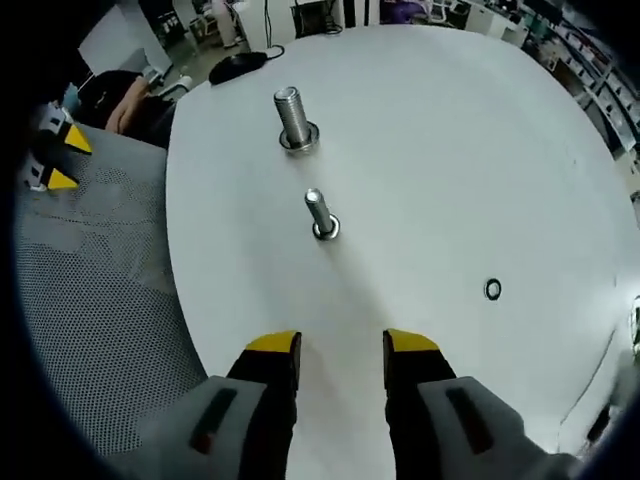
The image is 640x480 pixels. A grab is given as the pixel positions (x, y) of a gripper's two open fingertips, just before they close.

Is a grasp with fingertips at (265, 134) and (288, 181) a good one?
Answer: No

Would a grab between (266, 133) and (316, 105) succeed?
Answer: Yes

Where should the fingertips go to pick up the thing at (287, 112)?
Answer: [[267, 132], [320, 109]]

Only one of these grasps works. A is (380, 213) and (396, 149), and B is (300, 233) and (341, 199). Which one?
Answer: B

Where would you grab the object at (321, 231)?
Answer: [[305, 218], [339, 214]]

